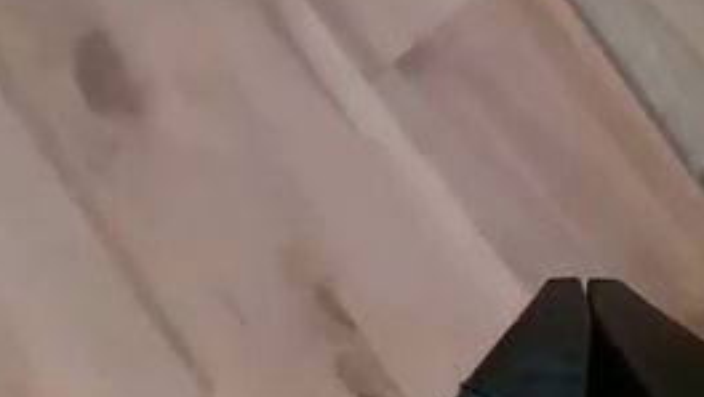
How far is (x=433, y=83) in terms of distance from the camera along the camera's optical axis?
0.250 m

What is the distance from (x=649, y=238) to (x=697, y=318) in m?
0.025

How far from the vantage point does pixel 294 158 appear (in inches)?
10.33

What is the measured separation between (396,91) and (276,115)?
38 millimetres

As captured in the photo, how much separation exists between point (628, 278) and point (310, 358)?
0.093 meters

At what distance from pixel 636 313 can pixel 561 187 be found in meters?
0.146

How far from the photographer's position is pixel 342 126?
258mm

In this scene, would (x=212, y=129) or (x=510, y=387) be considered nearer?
(x=510, y=387)

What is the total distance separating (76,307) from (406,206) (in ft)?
0.355

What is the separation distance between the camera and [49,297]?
0.939 feet

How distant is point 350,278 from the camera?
253mm

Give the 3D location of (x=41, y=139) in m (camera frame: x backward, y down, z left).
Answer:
(-0.293, -0.019, 0.096)

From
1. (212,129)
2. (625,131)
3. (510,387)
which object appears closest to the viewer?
(510,387)

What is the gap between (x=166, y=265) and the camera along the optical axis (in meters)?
0.274

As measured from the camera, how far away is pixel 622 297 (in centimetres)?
9.7

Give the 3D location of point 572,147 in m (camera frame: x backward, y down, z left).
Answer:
(-0.234, -0.014, -0.061)

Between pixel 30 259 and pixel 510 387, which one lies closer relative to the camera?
pixel 510 387

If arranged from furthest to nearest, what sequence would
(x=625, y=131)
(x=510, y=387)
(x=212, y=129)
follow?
(x=212, y=129) → (x=625, y=131) → (x=510, y=387)

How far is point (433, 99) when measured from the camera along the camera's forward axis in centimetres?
24.9

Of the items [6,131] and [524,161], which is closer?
[524,161]

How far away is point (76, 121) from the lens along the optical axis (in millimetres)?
290

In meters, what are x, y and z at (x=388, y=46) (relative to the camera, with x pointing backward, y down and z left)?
(-0.256, -0.045, -0.011)

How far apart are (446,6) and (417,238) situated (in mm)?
68
